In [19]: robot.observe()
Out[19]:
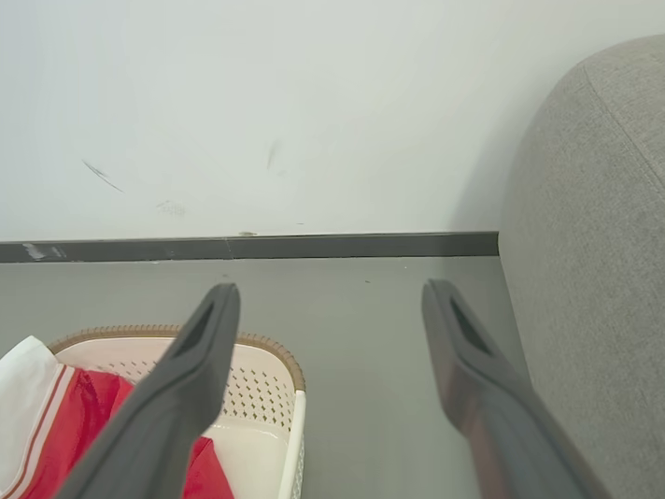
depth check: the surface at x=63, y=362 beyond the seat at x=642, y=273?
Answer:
yep
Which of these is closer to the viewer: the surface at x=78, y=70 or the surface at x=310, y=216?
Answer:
surface at x=78, y=70
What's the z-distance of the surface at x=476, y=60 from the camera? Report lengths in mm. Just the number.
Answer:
479
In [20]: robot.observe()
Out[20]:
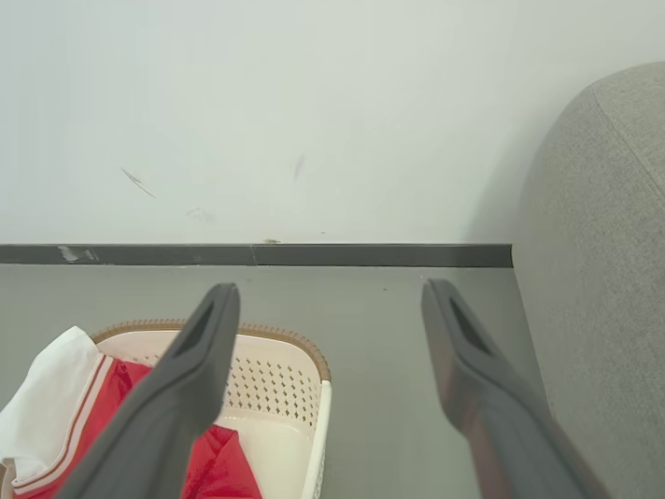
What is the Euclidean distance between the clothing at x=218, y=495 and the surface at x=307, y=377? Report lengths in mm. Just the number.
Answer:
150
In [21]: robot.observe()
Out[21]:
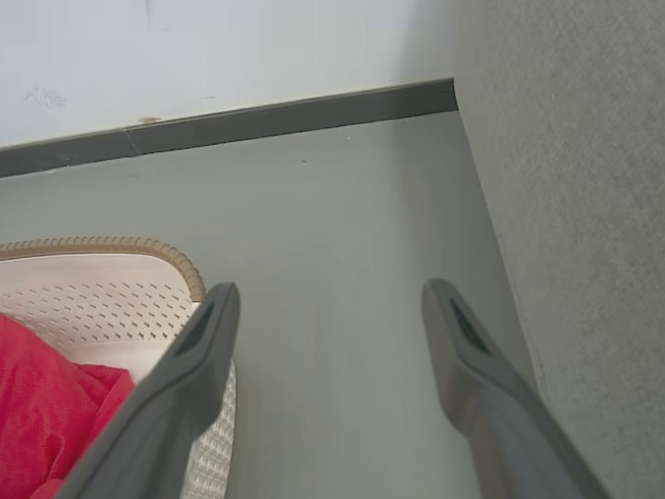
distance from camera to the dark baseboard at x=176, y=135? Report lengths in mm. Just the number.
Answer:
559
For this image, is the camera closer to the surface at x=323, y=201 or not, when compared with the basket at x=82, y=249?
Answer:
nope
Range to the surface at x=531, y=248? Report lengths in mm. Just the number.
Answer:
252
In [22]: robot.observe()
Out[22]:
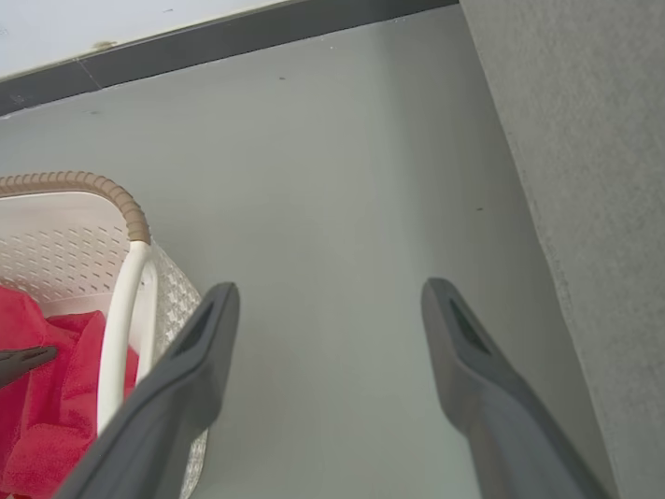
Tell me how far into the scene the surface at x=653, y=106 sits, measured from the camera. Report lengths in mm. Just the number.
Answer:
130
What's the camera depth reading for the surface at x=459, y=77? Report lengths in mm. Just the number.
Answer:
435
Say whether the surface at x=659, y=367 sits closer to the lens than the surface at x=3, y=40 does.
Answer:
yep
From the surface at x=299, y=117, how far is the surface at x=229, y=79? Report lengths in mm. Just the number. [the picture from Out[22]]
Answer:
99
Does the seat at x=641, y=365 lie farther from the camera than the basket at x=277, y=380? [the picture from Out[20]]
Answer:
nope
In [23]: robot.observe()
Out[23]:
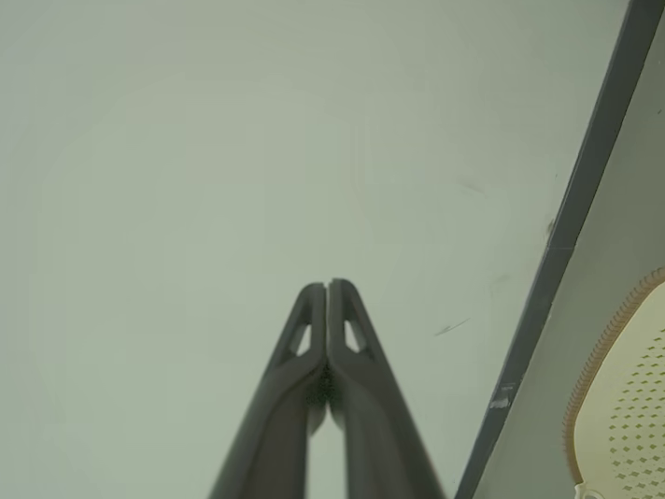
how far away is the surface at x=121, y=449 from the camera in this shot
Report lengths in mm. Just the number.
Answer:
742
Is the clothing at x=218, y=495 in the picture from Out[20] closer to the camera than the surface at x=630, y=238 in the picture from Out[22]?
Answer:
nope
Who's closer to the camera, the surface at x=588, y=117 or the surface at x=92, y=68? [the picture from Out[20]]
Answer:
surface at x=588, y=117
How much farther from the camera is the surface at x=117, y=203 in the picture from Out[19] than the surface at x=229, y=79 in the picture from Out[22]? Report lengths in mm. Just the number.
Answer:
165
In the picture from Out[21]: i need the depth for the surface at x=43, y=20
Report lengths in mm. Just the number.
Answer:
434
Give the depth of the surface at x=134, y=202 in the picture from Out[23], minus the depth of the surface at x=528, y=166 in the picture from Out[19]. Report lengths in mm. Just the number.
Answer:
114
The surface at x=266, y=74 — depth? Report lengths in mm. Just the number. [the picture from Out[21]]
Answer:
500
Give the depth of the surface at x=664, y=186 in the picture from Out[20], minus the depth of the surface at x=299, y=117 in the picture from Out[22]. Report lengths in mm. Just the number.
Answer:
-146
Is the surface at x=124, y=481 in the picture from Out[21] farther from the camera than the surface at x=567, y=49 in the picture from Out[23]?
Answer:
nope
